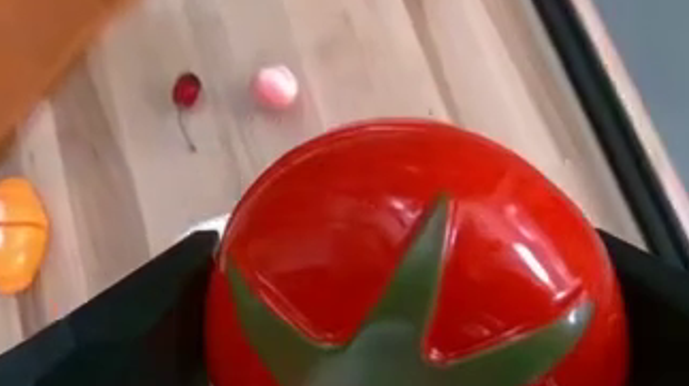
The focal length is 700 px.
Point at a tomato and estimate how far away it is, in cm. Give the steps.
Position in the image: (419, 350)
Opposite edges: (205, 323), (623, 323)
Size in pixels = 623 - 205 = 418 px
Real size ~ 5.1 cm
Distance from the camera = focal length * real size / size in pixels = 700 * 5.1 / 418 = 8.5 cm
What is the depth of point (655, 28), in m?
1.543
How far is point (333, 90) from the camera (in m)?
0.500
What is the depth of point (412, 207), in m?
0.079
